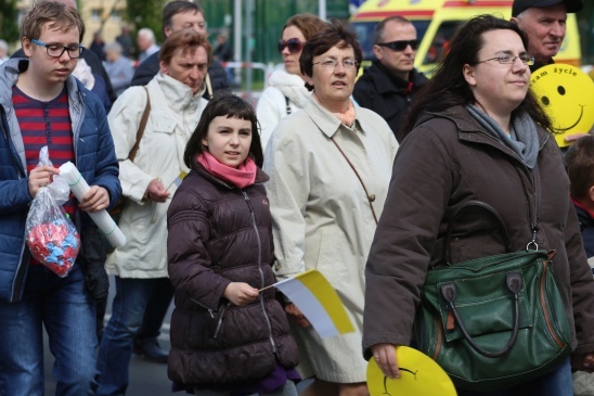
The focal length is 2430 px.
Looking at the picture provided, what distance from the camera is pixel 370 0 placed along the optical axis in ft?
123

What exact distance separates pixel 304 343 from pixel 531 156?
9.76 ft

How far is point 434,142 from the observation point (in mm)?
7207

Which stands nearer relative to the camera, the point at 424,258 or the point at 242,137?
the point at 424,258

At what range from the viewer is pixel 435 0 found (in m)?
35.5

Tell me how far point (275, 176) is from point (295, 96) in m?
2.66

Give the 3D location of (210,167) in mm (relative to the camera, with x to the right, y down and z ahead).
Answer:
(-329, -116, 9258)

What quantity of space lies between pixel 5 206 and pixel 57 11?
0.87 meters

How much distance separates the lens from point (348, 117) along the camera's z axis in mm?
10431

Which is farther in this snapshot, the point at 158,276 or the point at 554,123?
the point at 158,276

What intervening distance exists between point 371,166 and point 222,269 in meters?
1.39

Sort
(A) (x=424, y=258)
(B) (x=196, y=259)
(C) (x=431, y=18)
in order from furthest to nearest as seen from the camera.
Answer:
1. (C) (x=431, y=18)
2. (B) (x=196, y=259)
3. (A) (x=424, y=258)

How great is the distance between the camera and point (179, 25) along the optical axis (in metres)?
14.7

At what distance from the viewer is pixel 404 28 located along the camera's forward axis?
14439mm

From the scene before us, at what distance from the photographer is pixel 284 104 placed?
12574 mm

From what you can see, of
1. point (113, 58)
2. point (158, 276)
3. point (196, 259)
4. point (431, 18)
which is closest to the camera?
point (196, 259)

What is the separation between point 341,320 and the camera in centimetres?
744

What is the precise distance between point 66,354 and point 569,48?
29.1 m

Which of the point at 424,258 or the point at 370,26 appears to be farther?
the point at 370,26

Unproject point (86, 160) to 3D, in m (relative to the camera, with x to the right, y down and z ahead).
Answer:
(-0.82, -0.15, 9.49)

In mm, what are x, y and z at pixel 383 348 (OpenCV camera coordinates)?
(249, 436, 7016)

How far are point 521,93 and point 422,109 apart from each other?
0.41 m

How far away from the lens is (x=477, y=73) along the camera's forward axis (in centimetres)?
747
